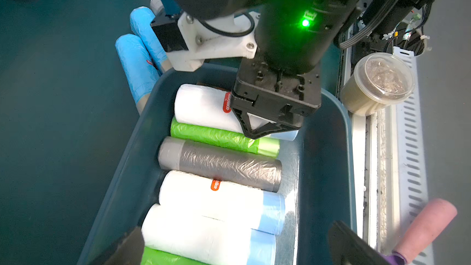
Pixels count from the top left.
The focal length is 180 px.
The gripper must shift which way to line up with the green roll seen at (224, 139), left or right?

left

From fingertips to the dark grey roll seen at (191, 157), what's the distance?

about 14.5 centimeters

how far to the white roll seen at (248, 207) from the fingertips

about 11.9 centimeters

What's the along-axis gap between the gripper tips and the green roll seen at (224, 139)?

about 14.5 centimeters

